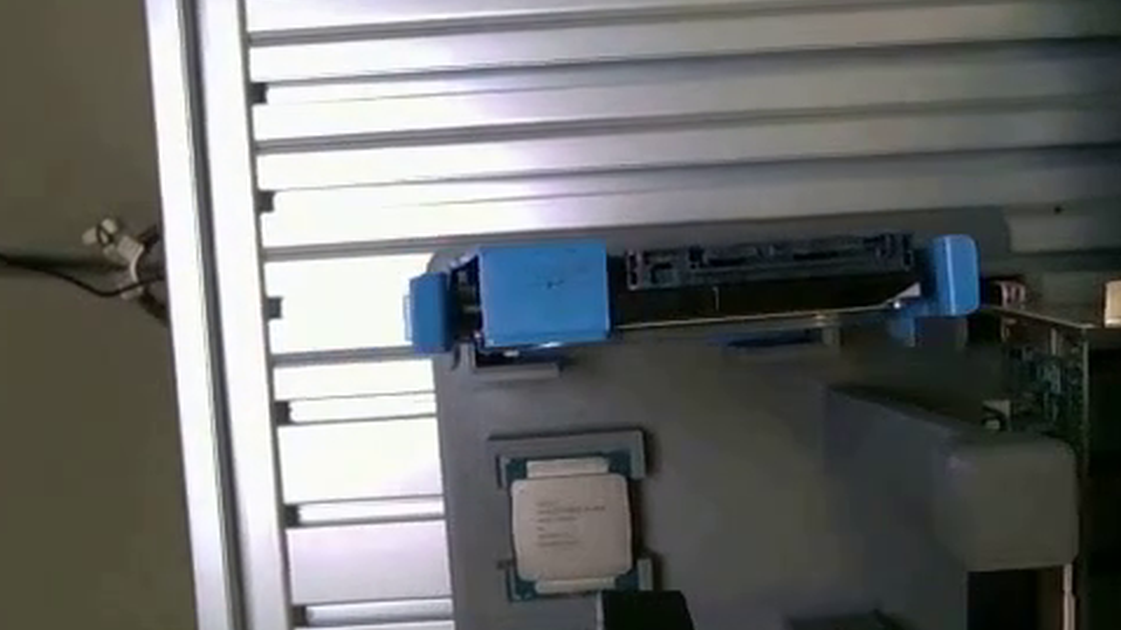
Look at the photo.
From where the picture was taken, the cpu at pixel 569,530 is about 0.326 meters away.
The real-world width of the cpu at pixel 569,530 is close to 0.041 meters.
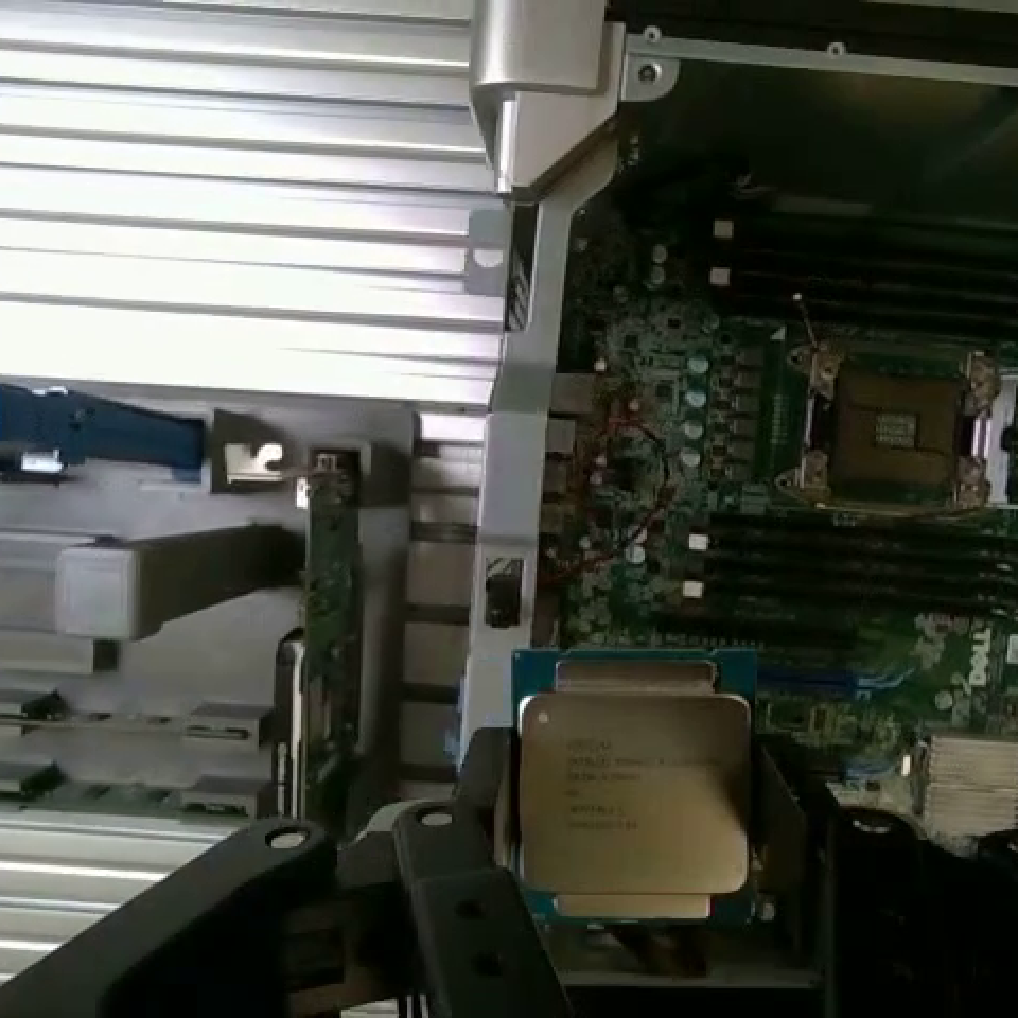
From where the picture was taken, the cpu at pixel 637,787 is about 0.135 meters away.
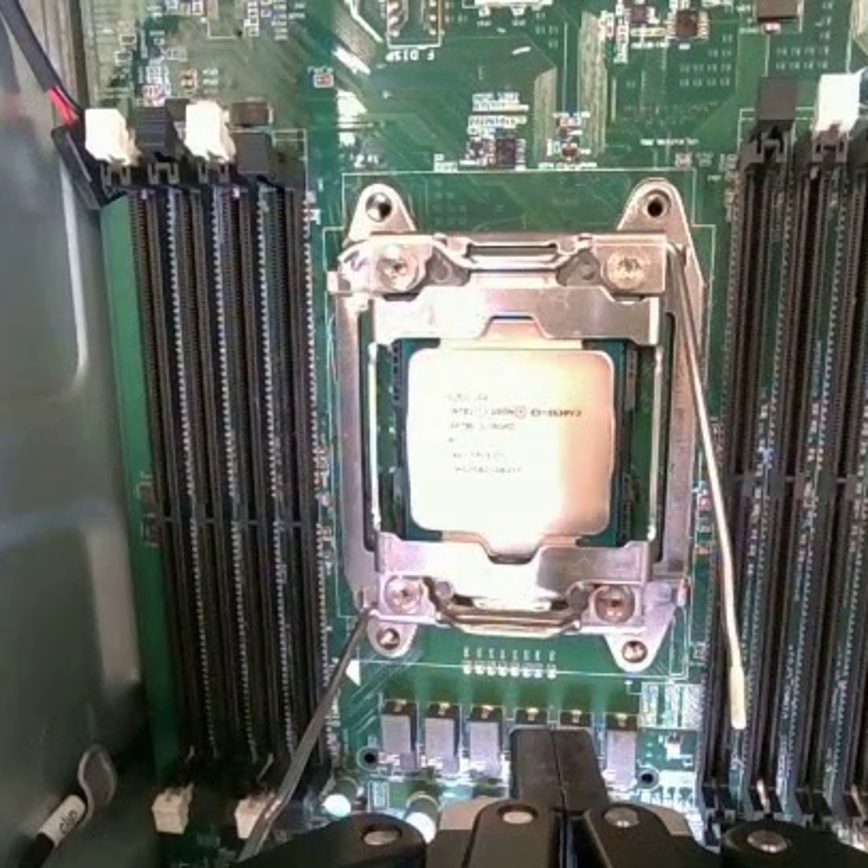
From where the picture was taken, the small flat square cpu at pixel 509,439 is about 0.175 meters away.
